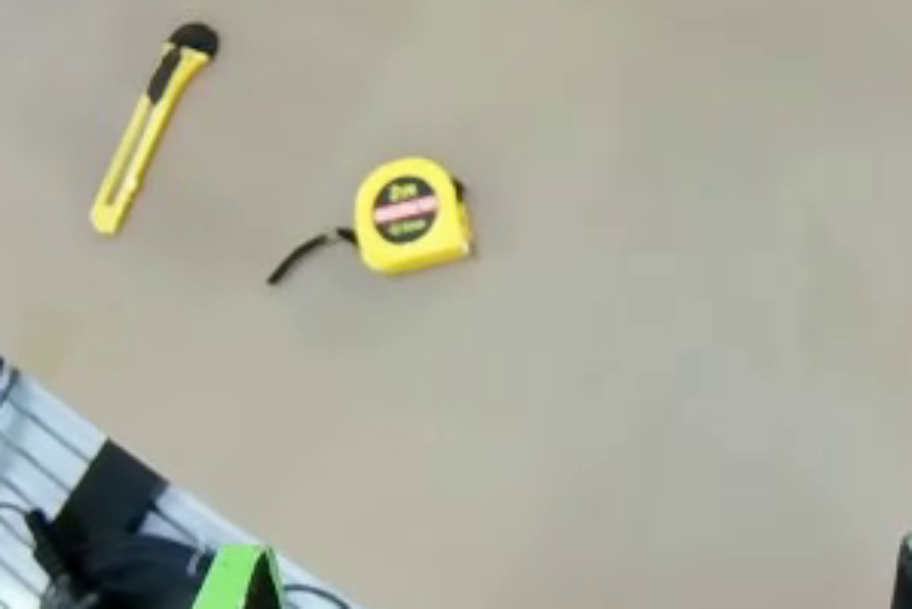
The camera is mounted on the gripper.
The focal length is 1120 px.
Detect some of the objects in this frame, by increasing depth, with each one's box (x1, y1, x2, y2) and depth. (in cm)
1. yellow tape measure: [266, 156, 474, 285], 58.9 cm
2. yellow utility knife: [92, 21, 220, 236], 67.1 cm

